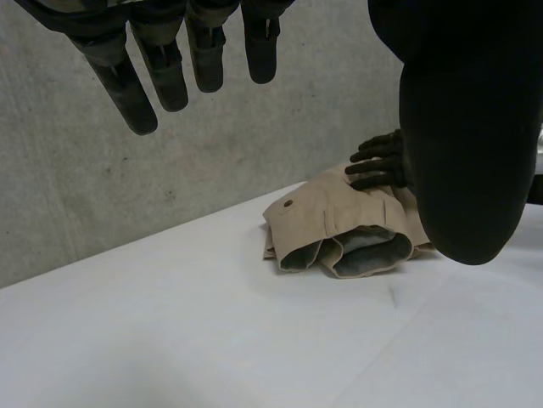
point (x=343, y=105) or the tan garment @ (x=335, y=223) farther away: Point (x=343, y=105).
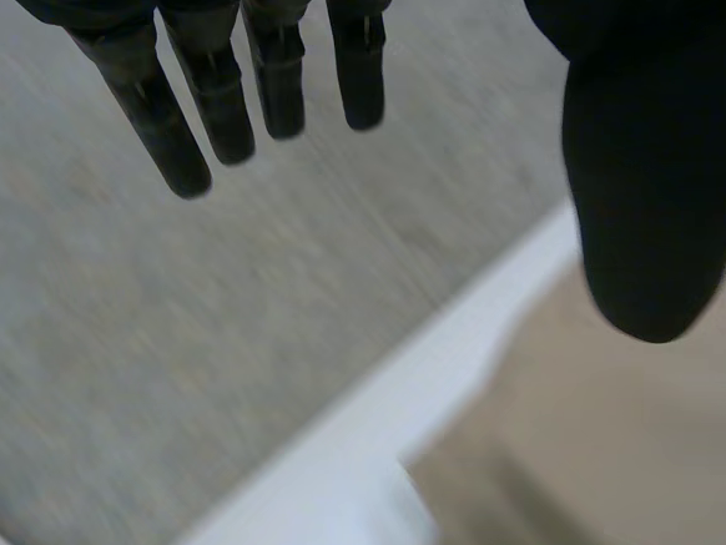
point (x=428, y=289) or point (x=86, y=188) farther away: Point (x=428, y=289).
